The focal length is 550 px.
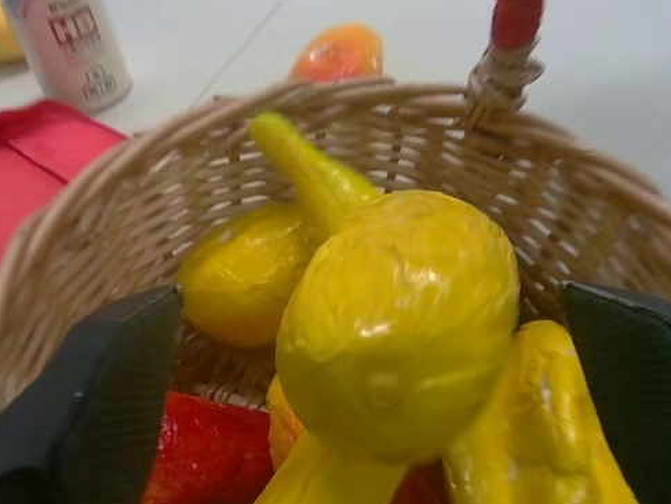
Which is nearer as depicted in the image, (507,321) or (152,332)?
(152,332)

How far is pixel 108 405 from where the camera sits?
66 mm

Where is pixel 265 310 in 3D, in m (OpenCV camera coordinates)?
(-0.026, 0.022, 0.202)

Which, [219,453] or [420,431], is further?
[219,453]

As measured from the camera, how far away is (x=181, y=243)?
0.202 m

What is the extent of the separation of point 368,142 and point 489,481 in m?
0.122

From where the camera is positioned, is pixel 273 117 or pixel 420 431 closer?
pixel 420 431

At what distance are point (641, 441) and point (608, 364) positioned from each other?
0.013m

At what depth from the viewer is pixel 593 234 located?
183 mm

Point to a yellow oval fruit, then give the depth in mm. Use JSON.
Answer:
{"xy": [236, 274], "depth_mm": 202}

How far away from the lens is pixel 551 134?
18.0 cm

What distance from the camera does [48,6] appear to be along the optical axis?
32.7 centimetres

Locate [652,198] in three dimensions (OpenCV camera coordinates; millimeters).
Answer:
(92, -15, 161)

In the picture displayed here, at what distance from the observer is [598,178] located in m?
0.173

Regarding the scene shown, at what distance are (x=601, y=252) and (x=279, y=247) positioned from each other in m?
0.111

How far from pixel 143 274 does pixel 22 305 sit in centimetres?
5.6

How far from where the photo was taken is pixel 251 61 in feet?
1.422

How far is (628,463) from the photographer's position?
82 millimetres
